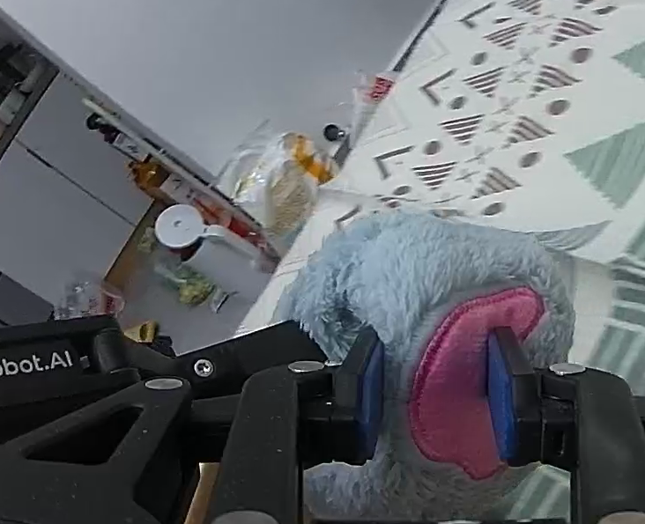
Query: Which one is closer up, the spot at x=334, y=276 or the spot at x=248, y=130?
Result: The spot at x=334, y=276 is in front.
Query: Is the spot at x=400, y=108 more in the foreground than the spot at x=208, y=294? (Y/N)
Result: Y.
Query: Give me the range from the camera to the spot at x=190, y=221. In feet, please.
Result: Approximately 5.3 ft.
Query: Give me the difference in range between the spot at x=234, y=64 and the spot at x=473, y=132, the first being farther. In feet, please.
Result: I'd say 3.1 ft.
